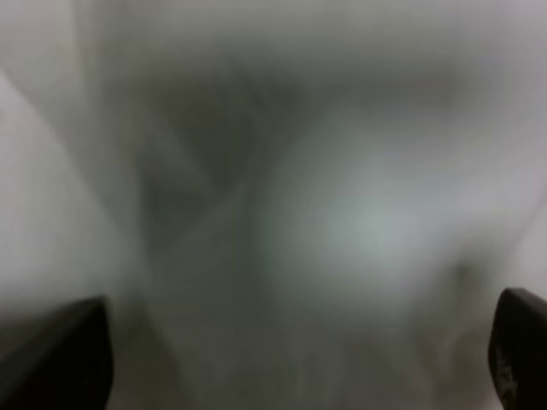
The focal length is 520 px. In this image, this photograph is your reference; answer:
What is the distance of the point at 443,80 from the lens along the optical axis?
0.12 meters
